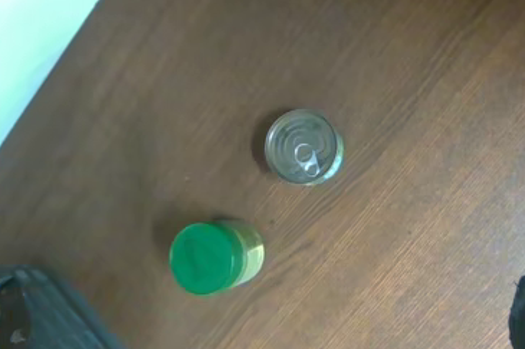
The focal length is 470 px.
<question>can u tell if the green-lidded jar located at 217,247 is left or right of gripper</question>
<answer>left</answer>
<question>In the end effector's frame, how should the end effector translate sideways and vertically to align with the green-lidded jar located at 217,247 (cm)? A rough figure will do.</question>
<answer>5cm left / 20cm down</answer>
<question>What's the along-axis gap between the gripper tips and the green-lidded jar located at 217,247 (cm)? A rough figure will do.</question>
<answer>about 27cm</answer>
